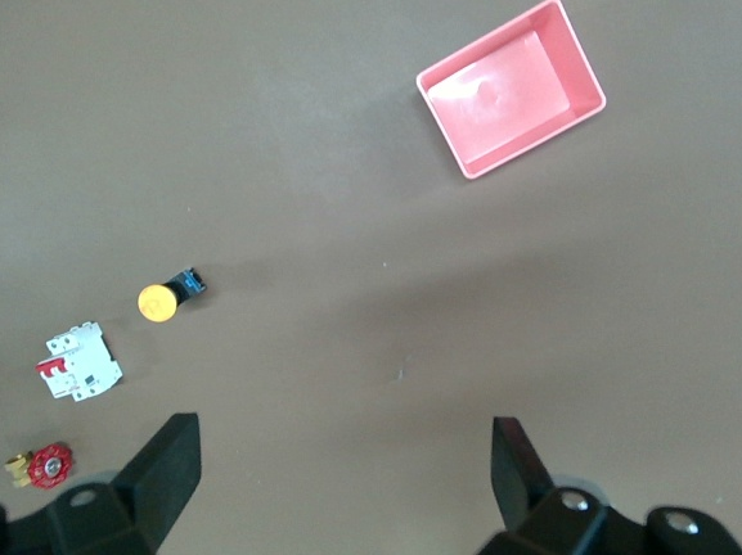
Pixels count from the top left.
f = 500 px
How much approach distance remains between the fingertips and the yellow button at <156, 301>?
311 mm.
Is the pink tray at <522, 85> positioned to the left or right of the gripper in this frame?
Right.
Should the TCP slide left or right to align with the yellow button at <156, 301>?
Left.
How far ahead, along the approach direction, is the pink tray from the gripper fingers?
374 mm.
